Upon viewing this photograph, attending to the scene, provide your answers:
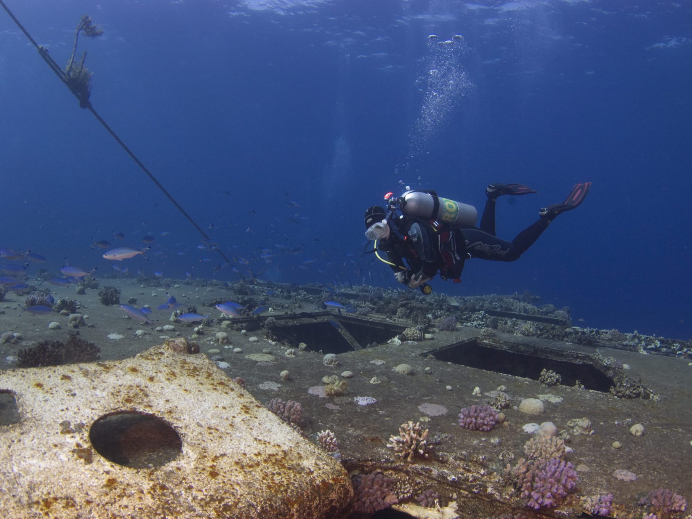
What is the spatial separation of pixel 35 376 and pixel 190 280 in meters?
20.5

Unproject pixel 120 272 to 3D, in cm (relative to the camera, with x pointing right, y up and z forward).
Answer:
(-2110, -126, 3358)

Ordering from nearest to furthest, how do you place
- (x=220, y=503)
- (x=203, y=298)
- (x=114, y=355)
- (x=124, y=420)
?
1. (x=220, y=503)
2. (x=124, y=420)
3. (x=114, y=355)
4. (x=203, y=298)

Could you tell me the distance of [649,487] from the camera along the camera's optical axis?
3.39 meters

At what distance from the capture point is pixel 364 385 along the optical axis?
18.3 ft

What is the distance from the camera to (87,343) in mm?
6210

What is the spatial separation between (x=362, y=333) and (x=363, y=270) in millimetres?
13009

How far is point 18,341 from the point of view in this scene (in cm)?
679

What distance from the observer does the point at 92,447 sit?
6.82ft

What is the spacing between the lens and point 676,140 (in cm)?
7467

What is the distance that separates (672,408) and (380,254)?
4905 mm

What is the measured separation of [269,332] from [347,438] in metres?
4.80

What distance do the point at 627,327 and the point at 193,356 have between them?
71.4m

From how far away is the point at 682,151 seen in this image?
270 ft

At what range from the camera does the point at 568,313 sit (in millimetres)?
16447

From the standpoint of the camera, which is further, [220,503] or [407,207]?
[407,207]

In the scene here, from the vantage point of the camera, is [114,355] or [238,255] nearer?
[114,355]

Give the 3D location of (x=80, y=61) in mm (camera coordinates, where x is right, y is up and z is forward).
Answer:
(-8474, 6294, 11433)

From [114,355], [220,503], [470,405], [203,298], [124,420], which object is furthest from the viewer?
[203,298]

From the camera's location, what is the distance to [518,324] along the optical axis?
1155 cm

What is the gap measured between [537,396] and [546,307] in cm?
1351

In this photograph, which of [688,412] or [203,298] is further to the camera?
[203,298]

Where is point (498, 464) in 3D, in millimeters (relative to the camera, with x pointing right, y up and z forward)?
(1467, -1982, 3613)
